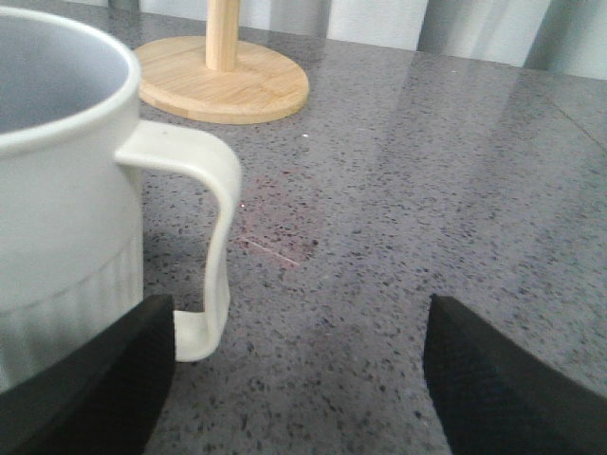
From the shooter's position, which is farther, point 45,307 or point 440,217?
point 440,217

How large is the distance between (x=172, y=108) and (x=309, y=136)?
90 millimetres

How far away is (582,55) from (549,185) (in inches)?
12.11

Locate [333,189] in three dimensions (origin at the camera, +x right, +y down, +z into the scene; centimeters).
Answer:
(1.9, -1.5, 26.2)

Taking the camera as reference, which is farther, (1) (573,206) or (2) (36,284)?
(1) (573,206)

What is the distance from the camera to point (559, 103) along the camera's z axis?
0.433 metres

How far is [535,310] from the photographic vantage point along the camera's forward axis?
21.0 centimetres

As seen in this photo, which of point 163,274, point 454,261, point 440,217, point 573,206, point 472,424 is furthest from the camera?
point 573,206

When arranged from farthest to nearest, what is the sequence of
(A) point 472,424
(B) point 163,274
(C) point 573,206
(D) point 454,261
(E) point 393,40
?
(E) point 393,40, (C) point 573,206, (D) point 454,261, (B) point 163,274, (A) point 472,424

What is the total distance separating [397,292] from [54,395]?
15.7cm

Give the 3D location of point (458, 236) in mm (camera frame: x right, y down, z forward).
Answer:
(83, 10, 245)

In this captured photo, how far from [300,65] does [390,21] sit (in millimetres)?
126

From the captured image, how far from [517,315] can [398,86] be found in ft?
0.826

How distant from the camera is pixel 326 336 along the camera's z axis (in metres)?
0.180

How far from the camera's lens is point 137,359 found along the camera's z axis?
3.61 inches

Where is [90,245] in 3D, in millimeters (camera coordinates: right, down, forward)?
(-49, 7, 110)

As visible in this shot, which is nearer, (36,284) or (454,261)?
(36,284)

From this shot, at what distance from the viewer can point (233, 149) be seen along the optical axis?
0.280 meters

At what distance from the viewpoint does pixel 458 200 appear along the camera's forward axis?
273 mm

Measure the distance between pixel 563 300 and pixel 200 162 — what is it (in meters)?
0.188

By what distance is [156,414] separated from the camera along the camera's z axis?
0.103 m

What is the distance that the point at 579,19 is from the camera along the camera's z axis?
0.506m

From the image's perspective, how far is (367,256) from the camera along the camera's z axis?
221 mm
